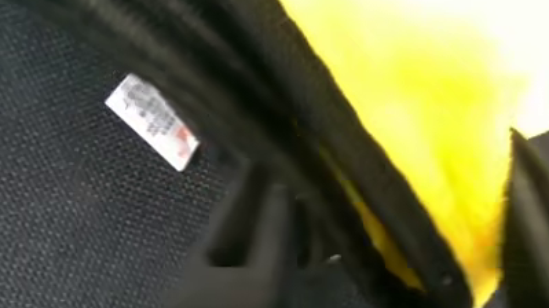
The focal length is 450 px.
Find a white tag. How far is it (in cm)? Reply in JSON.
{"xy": [152, 117], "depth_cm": 11.0}
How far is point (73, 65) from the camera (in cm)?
10.4
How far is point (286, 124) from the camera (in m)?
0.10
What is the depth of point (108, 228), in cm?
11.4
